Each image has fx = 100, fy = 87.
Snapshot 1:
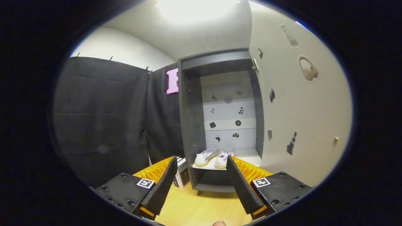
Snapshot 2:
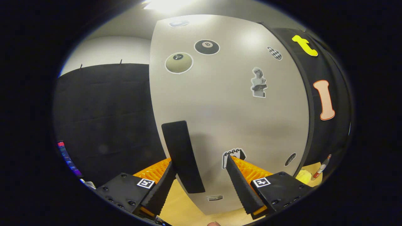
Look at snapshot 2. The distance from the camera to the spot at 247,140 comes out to 16.2 cm.
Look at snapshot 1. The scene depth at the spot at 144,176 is 7.5 cm.
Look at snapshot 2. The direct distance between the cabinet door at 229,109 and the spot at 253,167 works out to 10.3 cm.
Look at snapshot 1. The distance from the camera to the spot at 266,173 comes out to 8.1 cm.
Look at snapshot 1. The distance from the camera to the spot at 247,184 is 6.7 cm.
